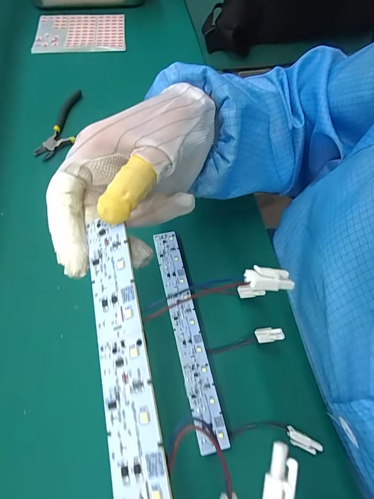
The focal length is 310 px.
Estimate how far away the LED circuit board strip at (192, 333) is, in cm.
29.2
